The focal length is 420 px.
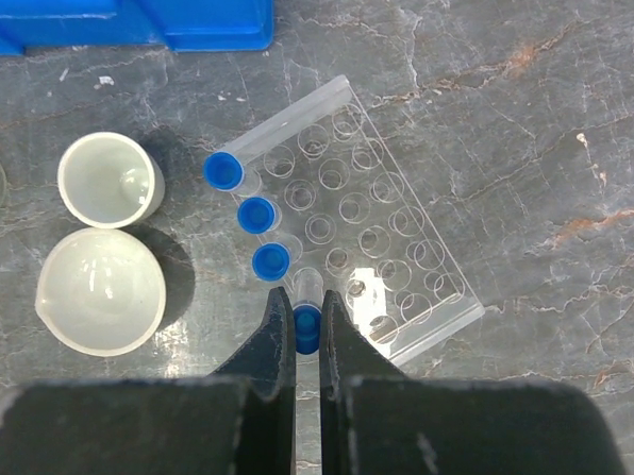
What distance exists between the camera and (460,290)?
0.232 m

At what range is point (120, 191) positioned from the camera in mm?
221

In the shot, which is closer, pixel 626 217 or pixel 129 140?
pixel 129 140

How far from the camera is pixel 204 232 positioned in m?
0.230

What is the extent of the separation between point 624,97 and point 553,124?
44mm

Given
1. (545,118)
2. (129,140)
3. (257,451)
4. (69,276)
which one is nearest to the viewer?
(257,451)

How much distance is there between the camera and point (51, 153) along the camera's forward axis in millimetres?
228

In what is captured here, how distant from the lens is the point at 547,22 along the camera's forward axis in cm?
23.2

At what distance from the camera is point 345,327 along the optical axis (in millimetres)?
106

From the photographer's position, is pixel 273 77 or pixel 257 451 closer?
pixel 257 451

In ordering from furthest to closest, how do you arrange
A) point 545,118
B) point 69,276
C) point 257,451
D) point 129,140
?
1. point 545,118
2. point 69,276
3. point 129,140
4. point 257,451

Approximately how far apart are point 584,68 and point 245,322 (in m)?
0.238

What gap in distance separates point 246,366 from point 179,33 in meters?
0.188

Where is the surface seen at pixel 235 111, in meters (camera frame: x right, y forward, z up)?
(-0.045, 0.229, 0.070)

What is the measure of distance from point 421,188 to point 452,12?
100 millimetres

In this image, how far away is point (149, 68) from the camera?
22.9cm

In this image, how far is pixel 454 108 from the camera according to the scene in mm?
231

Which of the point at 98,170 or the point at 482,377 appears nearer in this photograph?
the point at 98,170

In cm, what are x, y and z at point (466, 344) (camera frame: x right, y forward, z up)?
(8.4, 23.3, -6.1)

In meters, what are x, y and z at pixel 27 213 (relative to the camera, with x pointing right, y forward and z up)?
(-0.161, 0.228, 0.014)

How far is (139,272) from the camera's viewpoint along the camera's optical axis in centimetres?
21.1

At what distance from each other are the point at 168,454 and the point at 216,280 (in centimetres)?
20.4

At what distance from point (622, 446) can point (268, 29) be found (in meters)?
0.306
